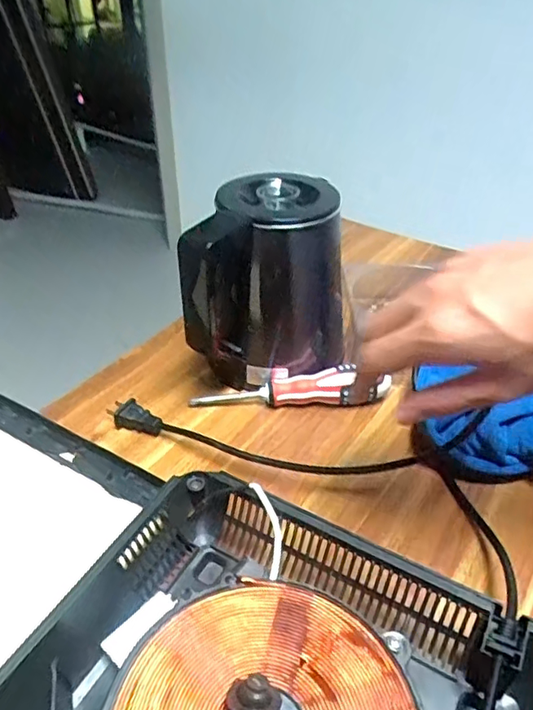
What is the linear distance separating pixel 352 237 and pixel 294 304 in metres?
0.272

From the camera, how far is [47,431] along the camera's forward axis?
492 millimetres

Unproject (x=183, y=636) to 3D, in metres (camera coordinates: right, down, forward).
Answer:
(-0.045, 0.155, 0.304)

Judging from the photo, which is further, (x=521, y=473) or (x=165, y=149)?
(x=165, y=149)

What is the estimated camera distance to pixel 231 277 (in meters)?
0.508

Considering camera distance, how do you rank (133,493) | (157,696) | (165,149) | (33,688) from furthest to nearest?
(165,149), (133,493), (33,688), (157,696)

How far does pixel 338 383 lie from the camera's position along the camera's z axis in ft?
1.674

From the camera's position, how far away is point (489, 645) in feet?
0.993

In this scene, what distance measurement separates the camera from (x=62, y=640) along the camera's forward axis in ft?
1.088

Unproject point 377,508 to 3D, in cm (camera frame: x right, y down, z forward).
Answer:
(8.6, 11.8, 42.7)

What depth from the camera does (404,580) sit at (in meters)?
0.338

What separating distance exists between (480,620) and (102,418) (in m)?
0.347

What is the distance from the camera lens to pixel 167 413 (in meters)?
0.523

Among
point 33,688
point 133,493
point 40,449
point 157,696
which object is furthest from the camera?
point 40,449

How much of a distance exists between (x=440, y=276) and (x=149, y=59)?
236.9 centimetres

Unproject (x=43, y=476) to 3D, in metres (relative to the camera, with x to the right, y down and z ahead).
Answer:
(-0.186, 0.102, 0.463)

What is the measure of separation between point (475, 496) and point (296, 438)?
15.4 cm

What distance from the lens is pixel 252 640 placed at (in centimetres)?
30.4

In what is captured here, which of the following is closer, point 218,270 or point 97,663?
point 97,663

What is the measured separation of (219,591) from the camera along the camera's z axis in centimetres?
32.4

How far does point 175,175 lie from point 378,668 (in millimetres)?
2422

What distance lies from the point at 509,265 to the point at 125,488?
323 mm

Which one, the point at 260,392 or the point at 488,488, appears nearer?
the point at 488,488
